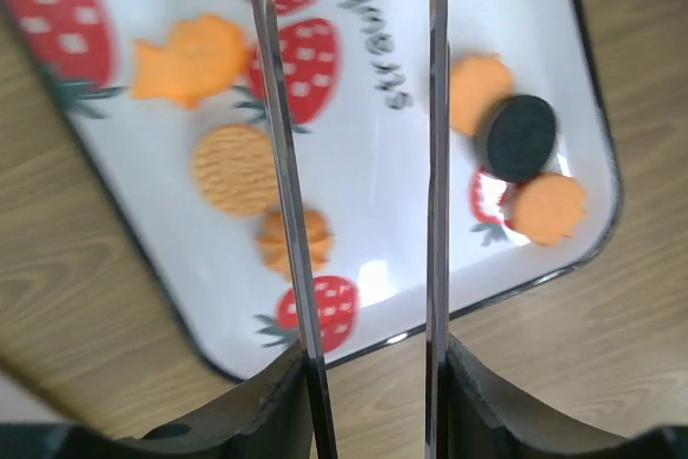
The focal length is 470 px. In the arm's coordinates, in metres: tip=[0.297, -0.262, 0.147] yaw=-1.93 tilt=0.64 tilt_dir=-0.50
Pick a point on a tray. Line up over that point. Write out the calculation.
Tray: pixel (363, 145)
Where the gripper would land: (355, 264)
Offset right in the picture: about 0.005 m
Offset up in the picture: about 0.067 m
Picture right, in the arm's axes = (cos(yaw), sin(yaw)) = (cos(-1.93), sin(-1.93)) = (-0.352, -0.936)
Picture up, in the arm's axes = (-sin(yaw), cos(yaw)) = (0.936, -0.352)
Move = offset right * picture right + offset up * picture up = 0.005 * (-0.352, -0.936) + 0.067 * (0.936, -0.352) = (0.061, -0.028) m
New position = tip + move = (0.297, -0.262) + (0.061, -0.028) = (0.358, -0.290) m
Length of the move = sqrt(0.061^2 + (-0.028)^2) = 0.067 m
Lined up already (within 0.02 m)? 0.067 >= 0.02, so no
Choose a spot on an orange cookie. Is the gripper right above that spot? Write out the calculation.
Orange cookie: pixel (233, 159)
Where the gripper would land: (355, 264)
Offset right in the picture: about -0.064 m
Offset up in the picture: about 0.060 m
Picture right, in the arm's axes = (cos(yaw), sin(yaw)) = (cos(-1.93), sin(-1.93)) = (-0.352, -0.936)
Picture up, in the arm's axes = (-sin(yaw), cos(yaw)) = (0.936, -0.352)
Move = offset right * picture right + offset up * picture up = -0.064 * (-0.352, -0.936) + 0.060 * (0.936, -0.352) = (0.079, 0.039) m
New position = tip + move = (0.297, -0.262) + (0.079, 0.039) = (0.376, -0.223) m
Length of the move = sqrt(0.079^2 + 0.039^2) = 0.088 m
Lined up (within 0.02 m)? 0.088 >= 0.02, so no
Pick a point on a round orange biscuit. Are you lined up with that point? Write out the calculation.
Round orange biscuit: pixel (548, 208)
Where the gripper would land: (355, 264)
Offset right in the picture: about 0.109 m
Offset up in the picture: about 0.032 m
Picture right, in the arm's axes = (cos(yaw), sin(yaw)) = (cos(-1.93), sin(-1.93)) = (-0.352, -0.936)
Picture up, in the arm's axes = (-sin(yaw), cos(yaw)) = (0.936, -0.352)
Move = offset right * picture right + offset up * picture up = 0.109 * (-0.352, -0.936) + 0.032 * (0.936, -0.352) = (-0.008, -0.113) m
New position = tip + move = (0.297, -0.262) + (-0.008, -0.113) = (0.289, -0.375) m
Length of the move = sqrt((-0.008)^2 + (-0.113)^2) = 0.113 m
Lined up (within 0.02 m)? 0.113 >= 0.02, so no
